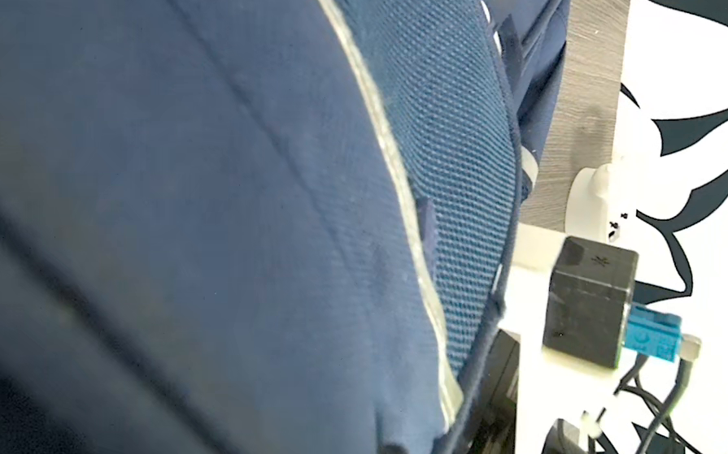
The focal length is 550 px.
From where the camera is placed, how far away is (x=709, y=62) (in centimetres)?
61.4

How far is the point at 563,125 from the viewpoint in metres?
0.515

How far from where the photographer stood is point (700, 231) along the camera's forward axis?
636 millimetres

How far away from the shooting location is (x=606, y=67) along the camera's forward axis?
57.9 centimetres

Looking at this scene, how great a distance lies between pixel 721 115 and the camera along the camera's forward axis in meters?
0.613

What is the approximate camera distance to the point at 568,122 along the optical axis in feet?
1.713

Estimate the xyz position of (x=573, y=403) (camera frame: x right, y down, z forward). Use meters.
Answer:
(0.073, 0.056, 0.200)

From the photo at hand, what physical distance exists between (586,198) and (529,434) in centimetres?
36.5

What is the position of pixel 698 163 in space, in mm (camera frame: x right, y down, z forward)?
(380, -70, 631)

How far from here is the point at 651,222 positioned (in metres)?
0.670

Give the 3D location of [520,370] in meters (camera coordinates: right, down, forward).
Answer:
(0.056, 0.047, 0.205)

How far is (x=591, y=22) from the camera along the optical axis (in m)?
0.531

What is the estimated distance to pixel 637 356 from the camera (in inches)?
7.50
